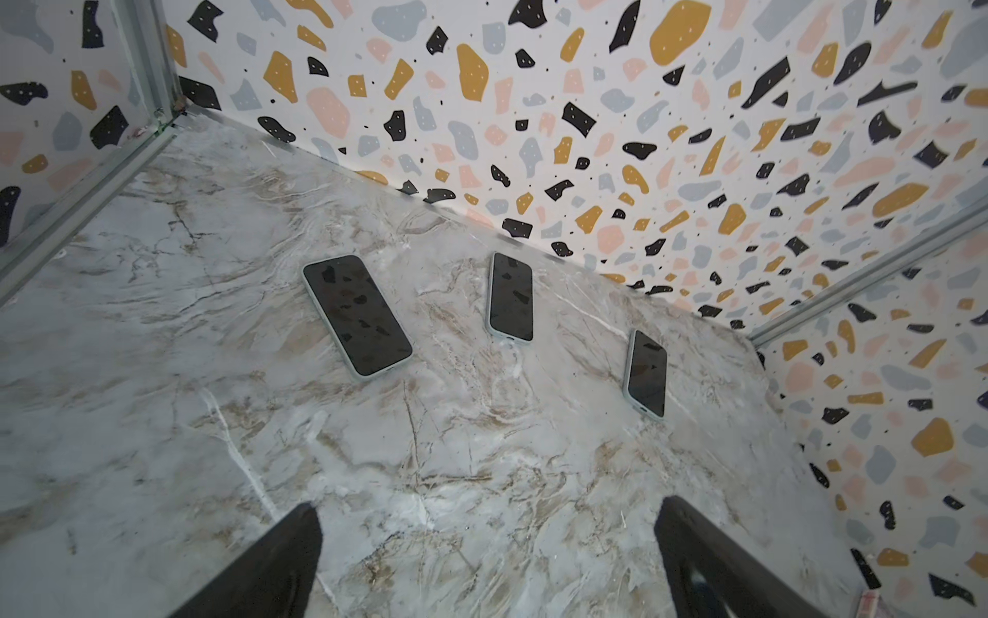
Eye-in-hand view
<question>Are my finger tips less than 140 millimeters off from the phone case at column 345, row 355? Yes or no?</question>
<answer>no</answer>
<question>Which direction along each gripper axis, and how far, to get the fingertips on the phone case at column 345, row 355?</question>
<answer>left 148 millimeters, down 104 millimeters and forward 258 millimeters</answer>
